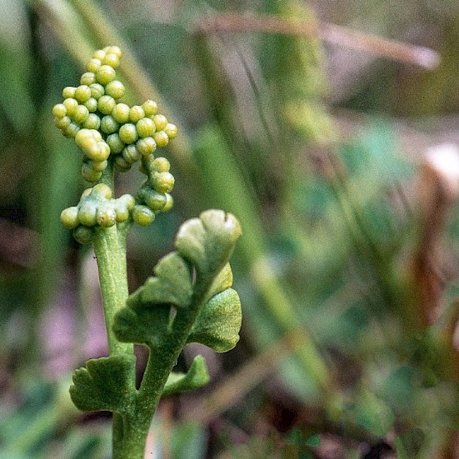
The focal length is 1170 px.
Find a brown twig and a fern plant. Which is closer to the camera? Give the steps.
Brown twig: pixel (323, 34), depth ≈ 18.2 cm
Fern plant: pixel (148, 309), depth ≈ 10.9 cm
Comparison: 10.9 < 18.2
Closer: fern plant
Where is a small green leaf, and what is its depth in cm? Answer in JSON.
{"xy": [187, 291], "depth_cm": 10.9}
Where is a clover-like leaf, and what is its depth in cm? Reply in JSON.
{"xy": [103, 383], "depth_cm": 11.3}
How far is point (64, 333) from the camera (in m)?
0.215
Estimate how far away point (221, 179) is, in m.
0.185
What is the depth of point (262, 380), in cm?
19.3
